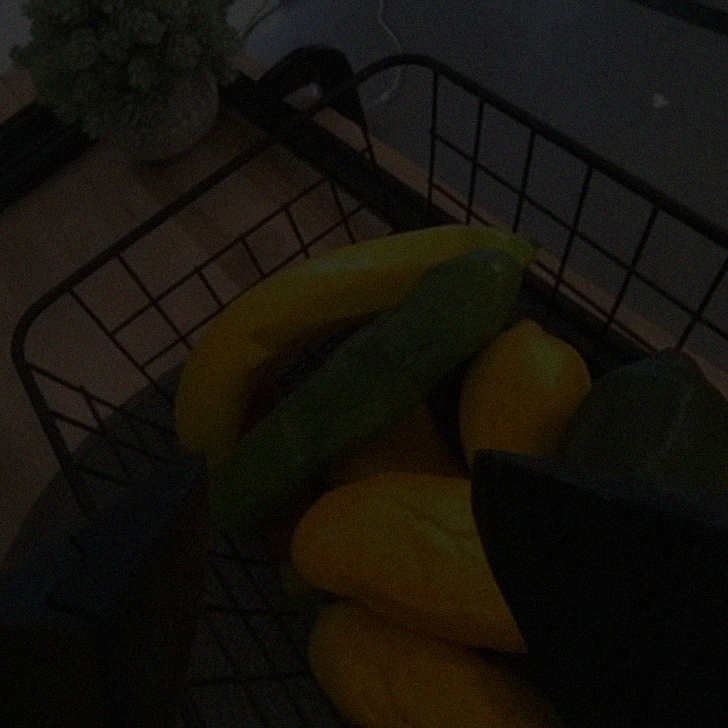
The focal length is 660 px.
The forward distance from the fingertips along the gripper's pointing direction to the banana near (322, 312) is 184 mm.
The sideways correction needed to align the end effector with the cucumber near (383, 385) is 26 mm to the right.
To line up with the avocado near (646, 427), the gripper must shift right.
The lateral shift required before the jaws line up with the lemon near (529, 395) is 77 mm to the right.
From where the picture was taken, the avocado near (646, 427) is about 197 mm away.
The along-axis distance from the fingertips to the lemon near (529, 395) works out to 121 mm.
